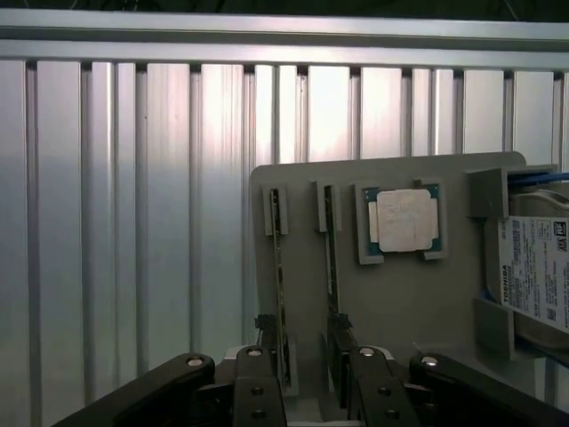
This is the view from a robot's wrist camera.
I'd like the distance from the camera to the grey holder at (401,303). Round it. I'd estimate 0.26 metres.
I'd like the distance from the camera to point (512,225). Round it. I'd estimate 0.22 metres.
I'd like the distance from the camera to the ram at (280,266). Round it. I'd estimate 0.25 metres.
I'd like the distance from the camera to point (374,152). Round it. I'd estimate 0.26 metres.
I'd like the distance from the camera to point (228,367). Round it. I'd estimate 0.10 metres.
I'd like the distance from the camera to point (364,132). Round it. I'd estimate 0.26 metres.
